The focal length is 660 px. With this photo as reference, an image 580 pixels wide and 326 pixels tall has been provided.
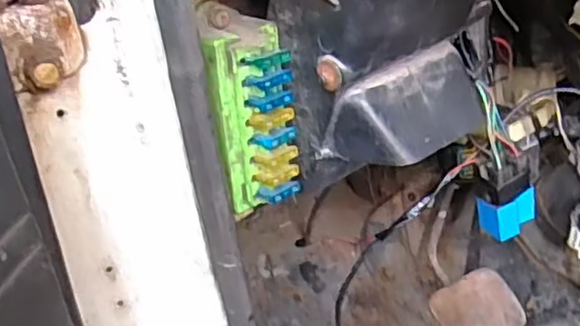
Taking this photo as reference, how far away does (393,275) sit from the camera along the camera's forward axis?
63.1cm

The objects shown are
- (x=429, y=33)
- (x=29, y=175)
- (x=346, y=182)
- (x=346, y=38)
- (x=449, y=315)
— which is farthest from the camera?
(x=346, y=182)

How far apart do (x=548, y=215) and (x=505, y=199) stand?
0.581 feet

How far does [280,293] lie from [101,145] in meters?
0.310

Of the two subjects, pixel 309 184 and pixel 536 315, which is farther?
pixel 536 315

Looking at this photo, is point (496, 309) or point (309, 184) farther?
point (496, 309)

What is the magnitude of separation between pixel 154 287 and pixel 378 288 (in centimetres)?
31.2

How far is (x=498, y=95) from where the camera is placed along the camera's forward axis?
1.601ft

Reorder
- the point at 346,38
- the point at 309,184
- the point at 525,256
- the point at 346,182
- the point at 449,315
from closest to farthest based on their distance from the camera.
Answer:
1. the point at 346,38
2. the point at 309,184
3. the point at 449,315
4. the point at 525,256
5. the point at 346,182

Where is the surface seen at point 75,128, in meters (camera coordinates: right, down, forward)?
(-0.096, -0.015, 0.299)

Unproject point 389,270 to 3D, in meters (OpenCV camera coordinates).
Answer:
(0.095, 0.102, 0.633)

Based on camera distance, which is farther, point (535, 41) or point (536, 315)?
point (536, 315)

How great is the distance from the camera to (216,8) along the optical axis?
0.313 m

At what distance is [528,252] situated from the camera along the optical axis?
1.866 feet

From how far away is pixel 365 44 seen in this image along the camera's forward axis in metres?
0.288

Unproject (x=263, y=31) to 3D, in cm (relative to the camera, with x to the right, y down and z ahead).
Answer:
(-1.2, -6.1, 30.9)

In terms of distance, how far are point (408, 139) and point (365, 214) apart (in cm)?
35.6

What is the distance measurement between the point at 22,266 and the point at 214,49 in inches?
4.90

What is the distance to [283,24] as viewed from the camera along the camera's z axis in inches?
12.21

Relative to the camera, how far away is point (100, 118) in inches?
11.92

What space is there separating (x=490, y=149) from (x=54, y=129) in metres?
0.255

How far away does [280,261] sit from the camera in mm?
626

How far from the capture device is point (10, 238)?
21.3cm
